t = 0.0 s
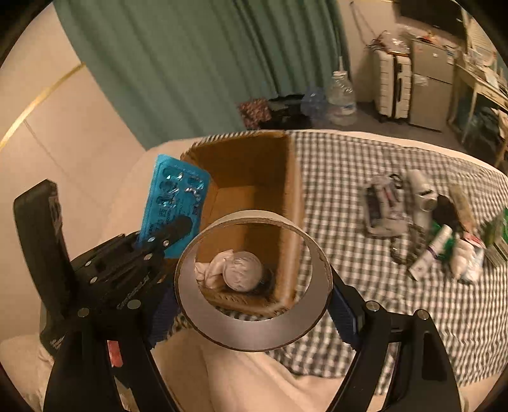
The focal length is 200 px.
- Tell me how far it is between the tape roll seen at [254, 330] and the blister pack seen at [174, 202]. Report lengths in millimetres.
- Somewhere around 153 mm.
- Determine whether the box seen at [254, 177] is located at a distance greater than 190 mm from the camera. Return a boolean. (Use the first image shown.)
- True
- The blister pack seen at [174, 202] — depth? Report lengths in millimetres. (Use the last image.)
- I'd say 203 mm.
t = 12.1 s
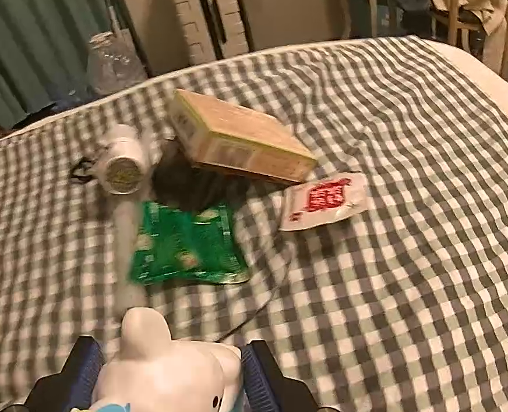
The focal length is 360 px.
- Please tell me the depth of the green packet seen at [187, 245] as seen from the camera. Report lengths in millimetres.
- That's 247 mm.
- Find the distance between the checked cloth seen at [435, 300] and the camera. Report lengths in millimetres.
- Close to 213 mm.
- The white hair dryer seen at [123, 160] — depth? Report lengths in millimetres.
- That's 270 mm.
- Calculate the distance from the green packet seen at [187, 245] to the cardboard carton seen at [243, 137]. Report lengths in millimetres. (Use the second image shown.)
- That's roughly 84 mm.
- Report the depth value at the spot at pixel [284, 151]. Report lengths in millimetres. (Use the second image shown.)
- Somewhere near 265 mm.
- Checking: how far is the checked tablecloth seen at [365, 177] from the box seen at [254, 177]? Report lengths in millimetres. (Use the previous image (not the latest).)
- ~250 mm
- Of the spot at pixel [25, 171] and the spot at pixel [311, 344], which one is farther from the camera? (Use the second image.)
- The spot at pixel [25, 171] is the more distant one.
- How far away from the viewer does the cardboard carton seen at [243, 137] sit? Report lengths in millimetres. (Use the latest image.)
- I'd estimate 239 mm.
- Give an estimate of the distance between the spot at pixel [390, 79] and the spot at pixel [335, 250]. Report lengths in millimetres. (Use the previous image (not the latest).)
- About 1490 mm apart.
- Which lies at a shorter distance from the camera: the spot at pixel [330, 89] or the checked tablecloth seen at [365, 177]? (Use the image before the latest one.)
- The checked tablecloth seen at [365, 177], it seems.
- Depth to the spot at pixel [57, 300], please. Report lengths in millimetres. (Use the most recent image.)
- 243 mm.
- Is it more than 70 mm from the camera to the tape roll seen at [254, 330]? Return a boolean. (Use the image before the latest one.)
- True
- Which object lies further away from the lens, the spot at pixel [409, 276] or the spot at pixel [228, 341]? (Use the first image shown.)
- The spot at pixel [409, 276], by depth.
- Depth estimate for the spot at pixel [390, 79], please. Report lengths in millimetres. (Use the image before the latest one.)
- Looks like 927 mm.
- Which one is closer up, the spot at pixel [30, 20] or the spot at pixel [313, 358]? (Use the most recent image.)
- It looks like the spot at pixel [313, 358] is nearer.
